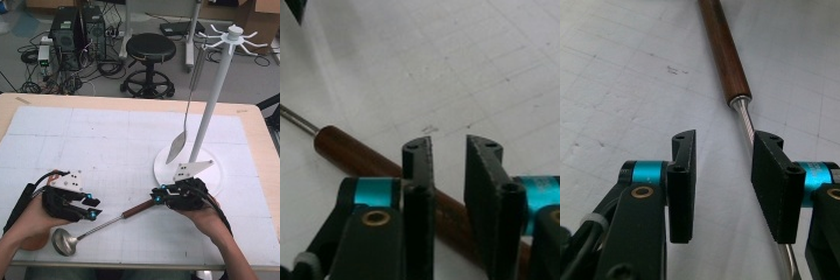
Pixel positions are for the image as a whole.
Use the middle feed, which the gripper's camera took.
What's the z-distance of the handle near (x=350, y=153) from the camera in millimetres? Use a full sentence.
By my estimate, the handle near (x=350, y=153) is 165 mm from the camera.
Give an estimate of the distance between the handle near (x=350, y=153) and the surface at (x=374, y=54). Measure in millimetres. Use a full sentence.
Measured in 3D, the distance from the handle near (x=350, y=153) to the surface at (x=374, y=54) is 93 mm.
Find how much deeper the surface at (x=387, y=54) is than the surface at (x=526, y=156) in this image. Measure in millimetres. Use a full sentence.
The surface at (x=387, y=54) sits deeper in the scene than the surface at (x=526, y=156), by 65 mm.
